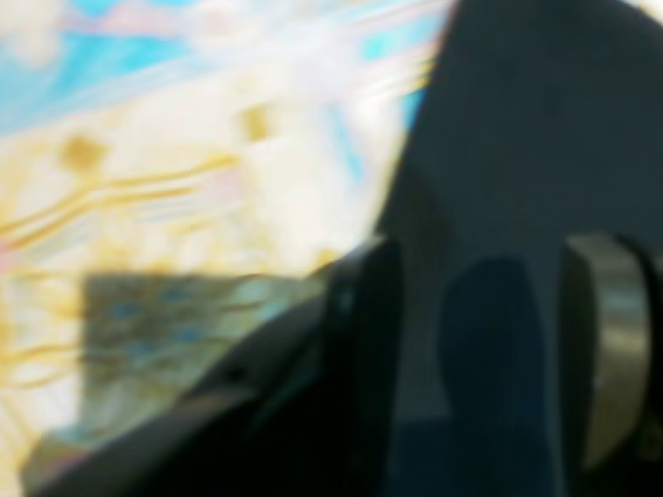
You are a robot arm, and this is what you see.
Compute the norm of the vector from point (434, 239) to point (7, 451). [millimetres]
93
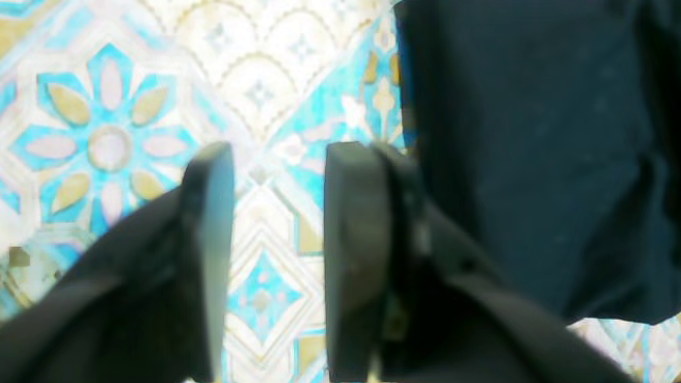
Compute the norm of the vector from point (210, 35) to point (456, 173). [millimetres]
133
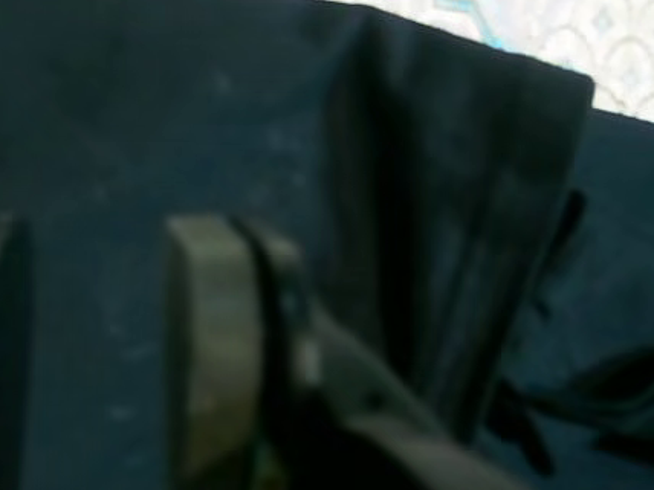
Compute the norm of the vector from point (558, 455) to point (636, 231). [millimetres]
95
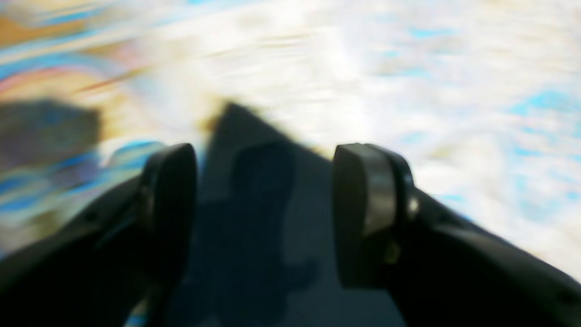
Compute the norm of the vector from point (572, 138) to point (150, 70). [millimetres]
274
